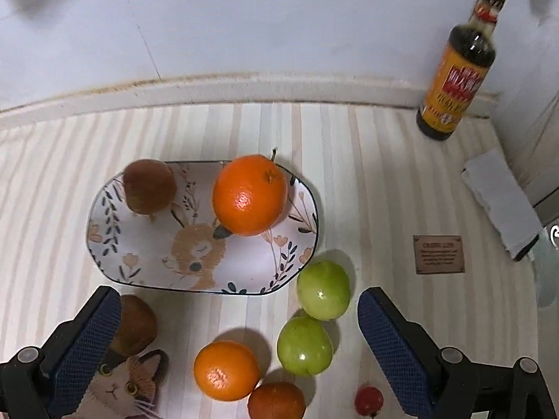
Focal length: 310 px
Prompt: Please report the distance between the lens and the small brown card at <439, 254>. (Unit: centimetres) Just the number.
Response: 32.0

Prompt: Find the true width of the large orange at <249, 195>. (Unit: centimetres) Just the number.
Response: 7.8

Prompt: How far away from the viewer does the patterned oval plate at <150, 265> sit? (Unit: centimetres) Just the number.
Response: 35.1

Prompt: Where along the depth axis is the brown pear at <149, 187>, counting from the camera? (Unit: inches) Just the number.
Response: 13.2

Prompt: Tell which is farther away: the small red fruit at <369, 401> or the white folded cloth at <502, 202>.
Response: white folded cloth

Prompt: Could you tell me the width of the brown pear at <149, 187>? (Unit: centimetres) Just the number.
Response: 6.1

